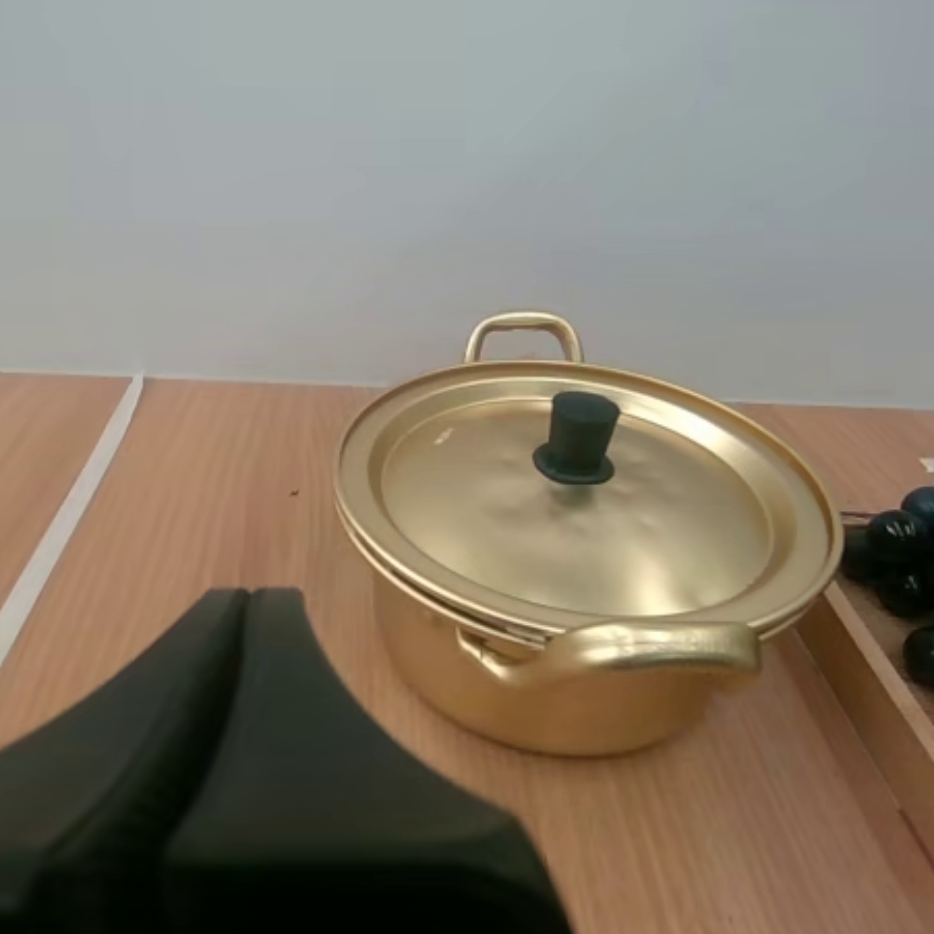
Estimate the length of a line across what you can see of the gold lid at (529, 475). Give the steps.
Physical size ≈ 16.7 cm
Endpoints: (379, 397), (796, 615)
Size in pixels = √((796 - 379)² + (615 - 397)²) = 471 px
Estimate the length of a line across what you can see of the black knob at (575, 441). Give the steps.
Physical size ≈ 3.1 cm
Endpoints: (572, 484), (579, 393)
Size in pixels = √((579 - 572)² + (484 - 393)²) = 91 px
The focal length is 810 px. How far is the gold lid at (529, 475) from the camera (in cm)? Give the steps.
Distance from the camera = focal length · physical size / size in pixels = 810 · 16.7 / 471 = 28.7 cm
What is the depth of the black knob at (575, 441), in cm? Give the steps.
Distance from the camera = focal length · physical size / size in pixels = 810 · 3.1 / 91 = 27.6 cm
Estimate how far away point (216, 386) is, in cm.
50.4
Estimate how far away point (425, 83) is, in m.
0.41
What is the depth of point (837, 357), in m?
0.48
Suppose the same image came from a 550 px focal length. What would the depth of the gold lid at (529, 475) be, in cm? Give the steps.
Distance from the camera = focal length · physical size / size in pixels = 550 · 16.7 / 471 = 19.5 cm
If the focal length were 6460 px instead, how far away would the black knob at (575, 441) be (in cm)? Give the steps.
Distance from the camera = focal length · physical size / size in pixels = 6460 · 3.1 / 91 = 220.1 cm
